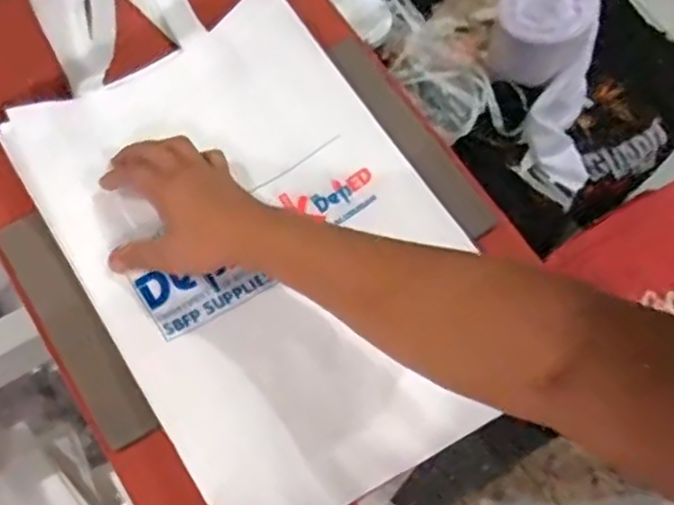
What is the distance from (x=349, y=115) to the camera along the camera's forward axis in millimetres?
618

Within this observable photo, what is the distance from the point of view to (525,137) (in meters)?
1.183

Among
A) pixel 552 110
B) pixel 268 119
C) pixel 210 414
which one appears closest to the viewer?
pixel 210 414

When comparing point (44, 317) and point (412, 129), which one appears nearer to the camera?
point (44, 317)

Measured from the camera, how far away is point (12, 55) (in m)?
0.663

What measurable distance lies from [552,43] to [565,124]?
12.7cm

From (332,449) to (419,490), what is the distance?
959mm

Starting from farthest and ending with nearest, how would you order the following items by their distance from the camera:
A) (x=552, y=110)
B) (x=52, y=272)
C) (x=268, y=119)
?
(x=552, y=110)
(x=268, y=119)
(x=52, y=272)

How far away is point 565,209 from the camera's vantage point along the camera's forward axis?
3.900 ft

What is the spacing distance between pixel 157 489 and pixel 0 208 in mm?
297

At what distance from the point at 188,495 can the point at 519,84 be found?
0.893 meters

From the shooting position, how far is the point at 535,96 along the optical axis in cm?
116.3

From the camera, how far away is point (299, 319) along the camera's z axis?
0.560 metres

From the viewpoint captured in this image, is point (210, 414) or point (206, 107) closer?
point (210, 414)

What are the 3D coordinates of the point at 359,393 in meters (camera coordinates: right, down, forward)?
(0.017, 0.117, 0.548)

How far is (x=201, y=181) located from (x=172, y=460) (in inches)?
8.98

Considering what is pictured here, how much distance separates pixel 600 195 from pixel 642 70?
0.228m

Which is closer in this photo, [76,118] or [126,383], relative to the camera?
[126,383]

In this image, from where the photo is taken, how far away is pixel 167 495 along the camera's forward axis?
1.658ft

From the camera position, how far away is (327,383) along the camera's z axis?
54.8cm

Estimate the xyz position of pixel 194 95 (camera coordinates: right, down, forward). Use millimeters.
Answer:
(-135, -145, 631)

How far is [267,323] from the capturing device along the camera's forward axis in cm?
55.5

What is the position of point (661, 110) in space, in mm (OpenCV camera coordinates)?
(533, -228, 1265)
